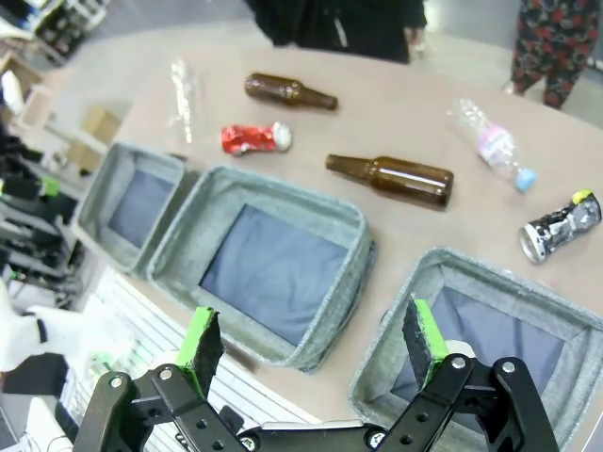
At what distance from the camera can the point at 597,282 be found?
1.157 feet

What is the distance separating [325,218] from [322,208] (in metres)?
0.037

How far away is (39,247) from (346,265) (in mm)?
2327

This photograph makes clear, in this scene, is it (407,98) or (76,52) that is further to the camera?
(76,52)

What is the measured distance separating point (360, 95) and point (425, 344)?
55.4cm

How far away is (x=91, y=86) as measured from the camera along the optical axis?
2.883m

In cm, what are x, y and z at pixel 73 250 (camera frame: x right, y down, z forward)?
(-158.4, 12.0, 202.9)

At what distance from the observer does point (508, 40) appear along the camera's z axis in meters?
1.367

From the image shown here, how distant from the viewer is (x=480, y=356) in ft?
1.273

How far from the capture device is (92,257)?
203.9 centimetres

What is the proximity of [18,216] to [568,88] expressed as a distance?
282.9cm

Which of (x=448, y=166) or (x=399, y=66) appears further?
(x=399, y=66)

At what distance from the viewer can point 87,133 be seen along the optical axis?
185.4cm

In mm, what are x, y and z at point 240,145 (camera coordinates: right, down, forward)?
(-111, -158, 605)

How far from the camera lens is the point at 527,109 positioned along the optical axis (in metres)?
0.462

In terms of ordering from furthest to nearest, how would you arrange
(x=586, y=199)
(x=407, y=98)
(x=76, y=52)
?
1. (x=76, y=52)
2. (x=407, y=98)
3. (x=586, y=199)

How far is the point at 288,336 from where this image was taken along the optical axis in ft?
1.613

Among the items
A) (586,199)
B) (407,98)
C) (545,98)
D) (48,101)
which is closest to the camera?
(586,199)

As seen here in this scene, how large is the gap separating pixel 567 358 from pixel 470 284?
179mm

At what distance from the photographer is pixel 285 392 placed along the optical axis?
47.6cm

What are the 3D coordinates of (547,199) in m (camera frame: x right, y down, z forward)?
(0.362, -0.049, 0.415)

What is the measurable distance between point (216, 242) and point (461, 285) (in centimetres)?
39.5

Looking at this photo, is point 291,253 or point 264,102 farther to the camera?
point 264,102
